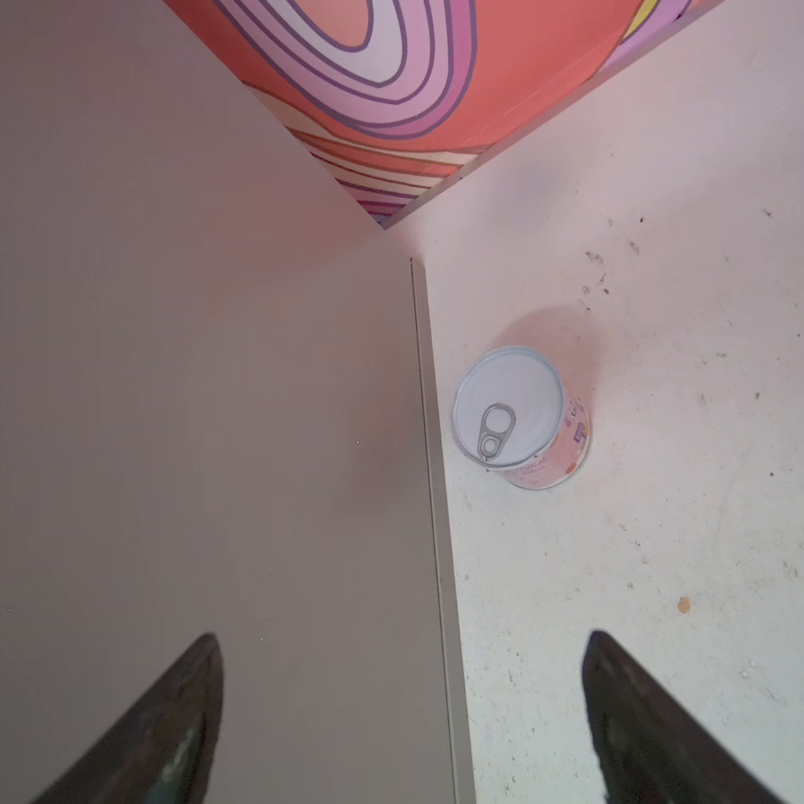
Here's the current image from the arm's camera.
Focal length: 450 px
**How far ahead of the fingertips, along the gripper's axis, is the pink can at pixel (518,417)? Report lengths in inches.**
approximately 6.9 inches

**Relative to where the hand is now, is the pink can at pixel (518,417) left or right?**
right

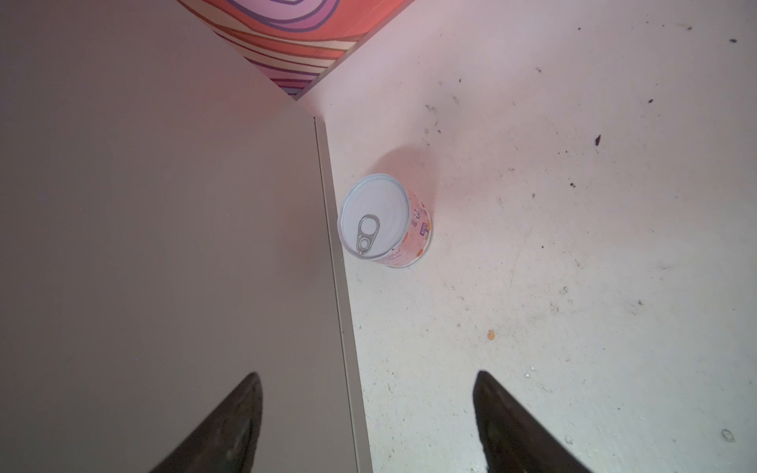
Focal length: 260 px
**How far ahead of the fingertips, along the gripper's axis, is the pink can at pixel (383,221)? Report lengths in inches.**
approximately 6.0 inches

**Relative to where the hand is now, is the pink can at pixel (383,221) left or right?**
right

